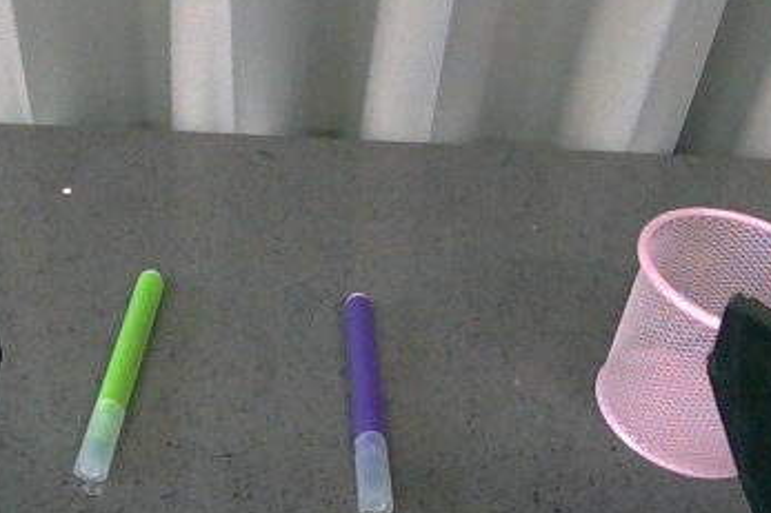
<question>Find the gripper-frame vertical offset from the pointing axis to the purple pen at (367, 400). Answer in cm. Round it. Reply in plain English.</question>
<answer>The gripper's vertical error to the purple pen at (367, 400), expressed in its own frame, is 26 cm down.</answer>
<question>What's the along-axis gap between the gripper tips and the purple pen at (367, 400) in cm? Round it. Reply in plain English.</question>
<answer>Depth-wise, along the approach, the purple pen at (367, 400) lies in front of the fingers by 24 cm.</answer>
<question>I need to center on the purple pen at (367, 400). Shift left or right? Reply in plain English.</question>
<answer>From the hand's current position, the purple pen at (367, 400) is to the right.</answer>
